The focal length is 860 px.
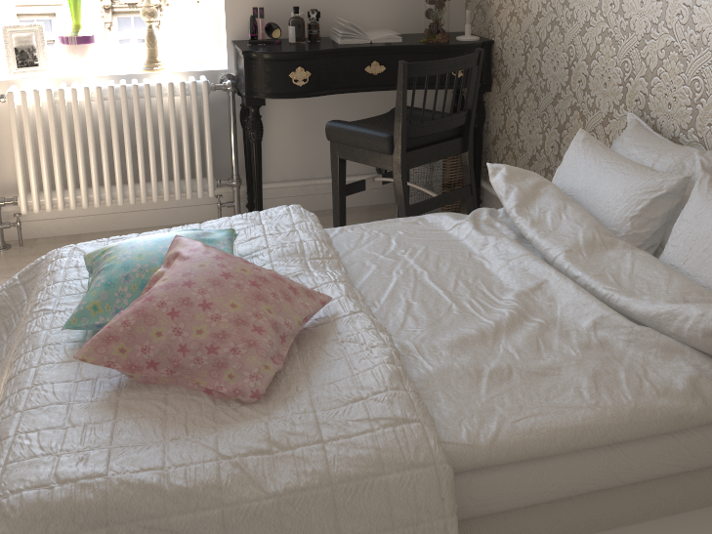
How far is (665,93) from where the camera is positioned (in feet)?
8.24

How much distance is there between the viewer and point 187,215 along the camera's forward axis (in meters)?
3.96

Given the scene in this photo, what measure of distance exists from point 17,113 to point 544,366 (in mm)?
2664

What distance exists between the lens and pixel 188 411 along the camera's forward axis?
60.2 inches

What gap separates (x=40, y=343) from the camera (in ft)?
5.87

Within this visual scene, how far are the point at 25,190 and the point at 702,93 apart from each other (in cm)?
268

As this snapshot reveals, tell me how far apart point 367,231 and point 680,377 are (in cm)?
103

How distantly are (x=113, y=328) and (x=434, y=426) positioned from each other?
609mm

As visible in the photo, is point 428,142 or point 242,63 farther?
point 242,63

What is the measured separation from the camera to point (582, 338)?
1.77 metres

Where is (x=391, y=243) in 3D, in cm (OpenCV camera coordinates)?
(9, -6, 232)

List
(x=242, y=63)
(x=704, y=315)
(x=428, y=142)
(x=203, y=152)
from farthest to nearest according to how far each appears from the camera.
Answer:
(x=203, y=152), (x=242, y=63), (x=428, y=142), (x=704, y=315)

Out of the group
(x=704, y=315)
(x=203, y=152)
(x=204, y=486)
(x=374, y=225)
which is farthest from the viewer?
(x=203, y=152)

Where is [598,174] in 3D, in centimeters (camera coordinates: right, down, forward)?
(67, -25, 235)

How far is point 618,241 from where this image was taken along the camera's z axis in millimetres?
2077

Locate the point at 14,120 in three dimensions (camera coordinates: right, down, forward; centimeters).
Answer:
(-137, -59, 348)

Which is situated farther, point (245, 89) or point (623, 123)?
point (245, 89)

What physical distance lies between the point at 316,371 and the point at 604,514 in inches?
22.1

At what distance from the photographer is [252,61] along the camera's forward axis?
3.44m

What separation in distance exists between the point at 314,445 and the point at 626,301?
2.53 ft

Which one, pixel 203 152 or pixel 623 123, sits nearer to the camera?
pixel 623 123

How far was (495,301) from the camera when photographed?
1969mm

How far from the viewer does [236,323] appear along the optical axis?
1.59 meters
